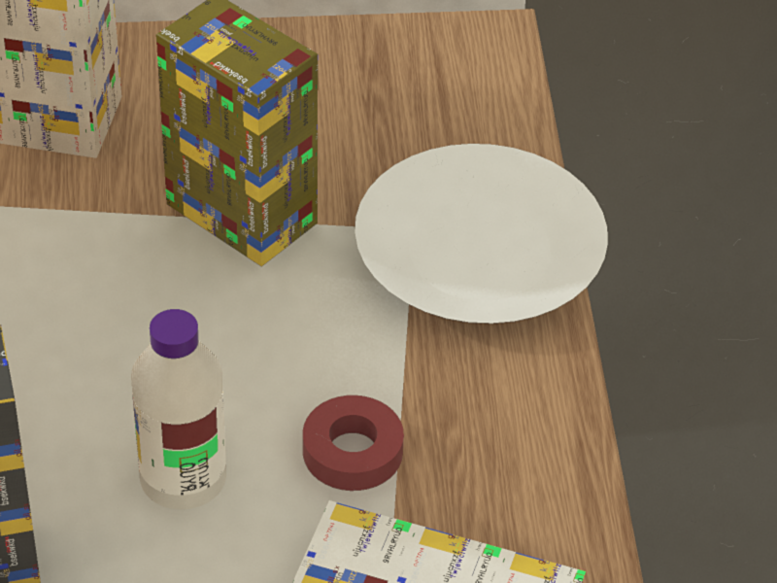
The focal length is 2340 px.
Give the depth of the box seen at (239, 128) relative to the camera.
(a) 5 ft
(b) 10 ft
a

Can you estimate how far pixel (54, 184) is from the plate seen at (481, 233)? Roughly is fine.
1 ft.

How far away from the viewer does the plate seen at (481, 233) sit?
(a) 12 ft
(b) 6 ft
b

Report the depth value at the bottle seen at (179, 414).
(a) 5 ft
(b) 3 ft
a

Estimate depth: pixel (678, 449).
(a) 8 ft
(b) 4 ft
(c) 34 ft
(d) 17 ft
a

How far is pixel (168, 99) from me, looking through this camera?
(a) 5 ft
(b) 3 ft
a

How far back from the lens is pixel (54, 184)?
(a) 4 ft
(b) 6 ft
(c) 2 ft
b

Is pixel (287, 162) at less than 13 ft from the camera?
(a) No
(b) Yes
b

